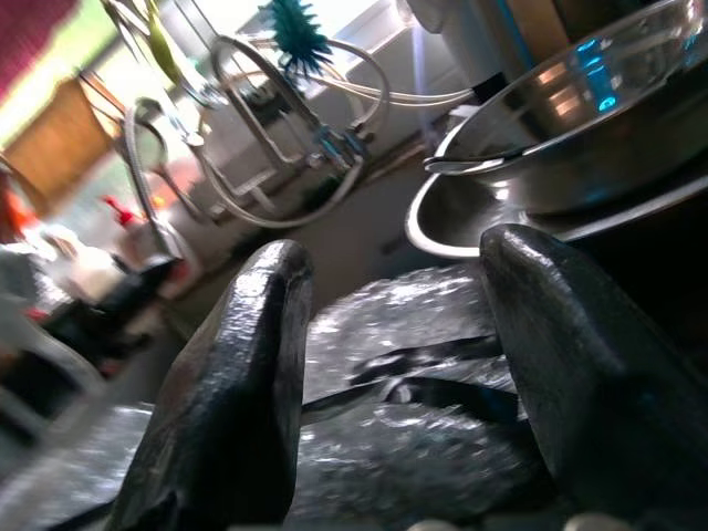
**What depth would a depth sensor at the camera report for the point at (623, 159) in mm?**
166 mm.

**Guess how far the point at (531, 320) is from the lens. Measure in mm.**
74 mm.

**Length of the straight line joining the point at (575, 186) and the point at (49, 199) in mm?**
791 mm.

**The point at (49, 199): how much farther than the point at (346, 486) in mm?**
586 mm.

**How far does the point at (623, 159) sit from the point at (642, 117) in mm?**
16 mm.

